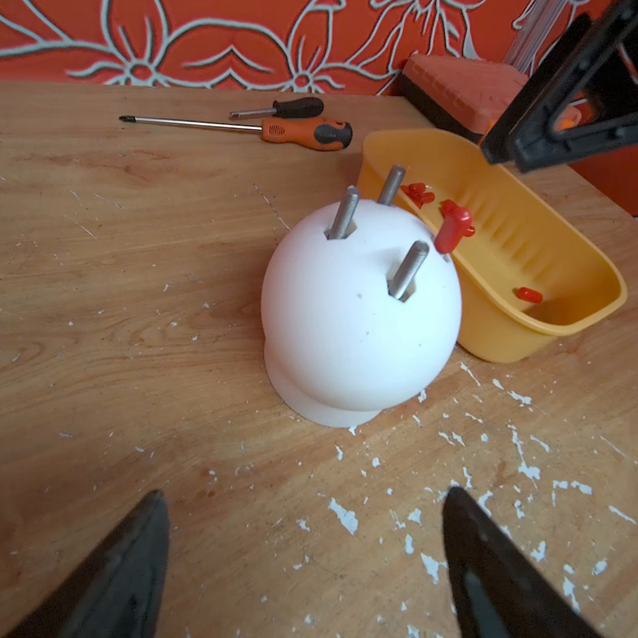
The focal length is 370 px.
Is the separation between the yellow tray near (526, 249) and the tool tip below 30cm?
no
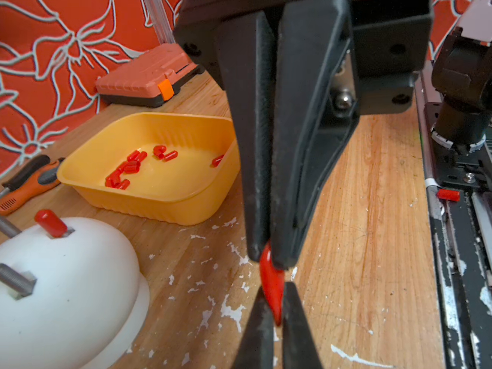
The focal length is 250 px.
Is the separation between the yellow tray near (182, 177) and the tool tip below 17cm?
no
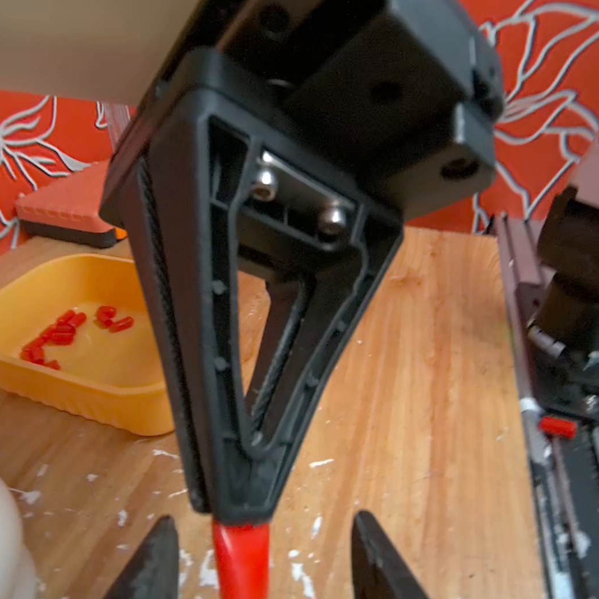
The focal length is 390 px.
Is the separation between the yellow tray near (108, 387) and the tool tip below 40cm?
yes
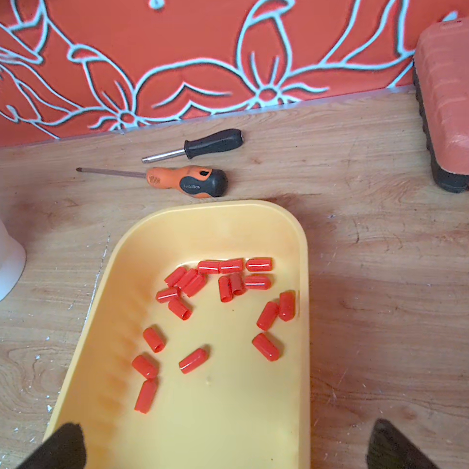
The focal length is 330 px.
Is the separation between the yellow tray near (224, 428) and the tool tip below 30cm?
yes
